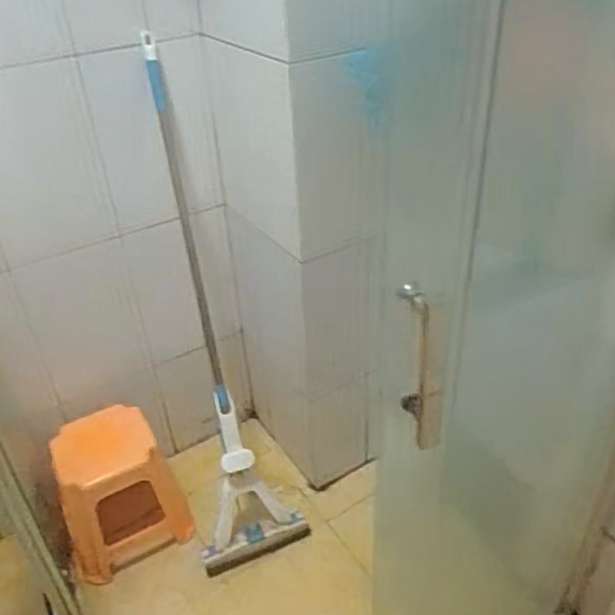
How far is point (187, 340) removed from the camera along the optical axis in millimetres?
1711

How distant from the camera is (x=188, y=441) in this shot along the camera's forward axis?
1.809 metres

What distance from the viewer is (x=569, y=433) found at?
123.5cm

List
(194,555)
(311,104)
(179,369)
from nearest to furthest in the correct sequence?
(311,104)
(194,555)
(179,369)

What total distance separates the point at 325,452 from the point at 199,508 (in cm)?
37.4

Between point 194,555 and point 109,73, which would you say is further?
point 194,555

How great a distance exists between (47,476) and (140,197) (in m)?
0.713

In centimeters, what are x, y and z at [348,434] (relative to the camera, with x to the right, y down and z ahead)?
(11.2, 34.7, 166.6)

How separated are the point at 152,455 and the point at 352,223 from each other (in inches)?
28.08

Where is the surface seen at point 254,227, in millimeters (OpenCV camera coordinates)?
(-133, -198, 1519)

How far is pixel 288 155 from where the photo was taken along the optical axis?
1369 mm

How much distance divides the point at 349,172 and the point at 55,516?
109.0 centimetres

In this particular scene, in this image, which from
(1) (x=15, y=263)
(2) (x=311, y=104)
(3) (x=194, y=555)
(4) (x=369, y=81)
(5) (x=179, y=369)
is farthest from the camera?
(5) (x=179, y=369)

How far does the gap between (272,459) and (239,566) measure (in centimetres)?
38.9

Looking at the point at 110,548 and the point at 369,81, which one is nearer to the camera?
the point at 369,81

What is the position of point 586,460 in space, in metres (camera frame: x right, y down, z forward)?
(0.554, 0.304, 1.212)

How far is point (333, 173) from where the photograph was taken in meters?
1.337

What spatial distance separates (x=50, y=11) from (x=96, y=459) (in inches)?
38.68

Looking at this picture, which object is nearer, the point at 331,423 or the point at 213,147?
the point at 213,147

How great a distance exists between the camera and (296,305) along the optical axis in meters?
1.593

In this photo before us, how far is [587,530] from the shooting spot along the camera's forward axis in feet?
4.046

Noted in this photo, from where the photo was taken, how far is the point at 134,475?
142.5cm

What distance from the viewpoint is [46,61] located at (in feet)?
4.030
